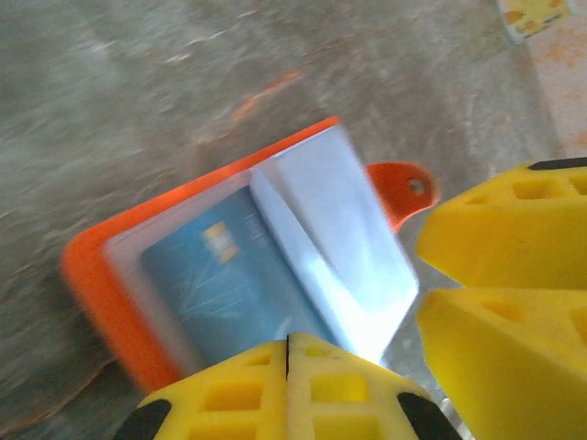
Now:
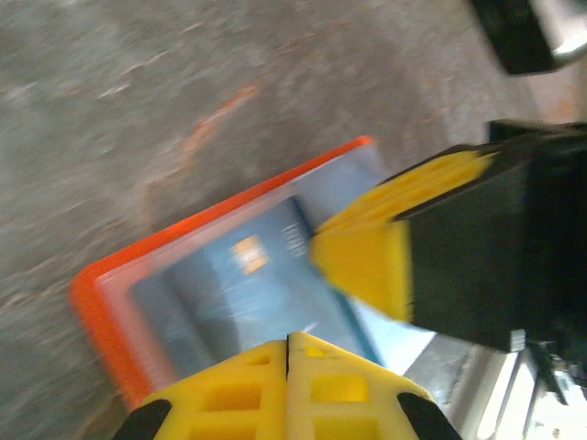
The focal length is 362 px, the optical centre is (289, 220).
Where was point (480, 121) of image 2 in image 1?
[500, 139]
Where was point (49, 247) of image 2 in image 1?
[113, 182]
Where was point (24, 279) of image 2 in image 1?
[91, 206]
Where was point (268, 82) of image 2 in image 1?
[309, 72]
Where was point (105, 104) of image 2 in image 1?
[170, 69]
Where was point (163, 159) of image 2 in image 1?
[213, 125]
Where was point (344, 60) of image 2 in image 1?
[378, 63]
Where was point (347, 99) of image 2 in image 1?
[378, 99]
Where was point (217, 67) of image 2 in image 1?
[266, 52]
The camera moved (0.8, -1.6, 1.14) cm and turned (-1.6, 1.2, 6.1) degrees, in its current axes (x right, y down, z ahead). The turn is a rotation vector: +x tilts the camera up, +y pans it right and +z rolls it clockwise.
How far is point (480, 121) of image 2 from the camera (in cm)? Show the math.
Match in image 1: (500, 139)
Lens distortion: small
Corrected for the turn = (500, 139) rotated by (1.6, -1.2, -6.1) degrees = (481, 108)
Shift in y = 108 - 121 = -13 px
Pixels from centre = 108 - 220 = -112 px
Depth = (focal length × move down - pixels from centre × move ahead) / shift = (362 × (-1.6) - (-112) × 1.14) / (-13) = (-579.2 - (-127.68)) / (-13) = -451.52 / (-13) = 34.7 cm
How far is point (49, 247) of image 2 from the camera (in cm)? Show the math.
Match in image 1: (113, 182)
Lens distortion: small
Corrected for the turn = (113, 182) rotated by (1.6, -1.2, -6.1) degrees = (99, 191)
Shift in y = 191 - 247 = -56 px
Pixels from centre = 191 - 220 = -29 px
Depth = (focal length × move down - pixels from centre × move ahead) / shift = (362 × (-1.6) - (-29) × 1.14) / (-56) = (-579.2 - (-33.06)) / (-56) = -546.14 / (-56) = 9.8 cm
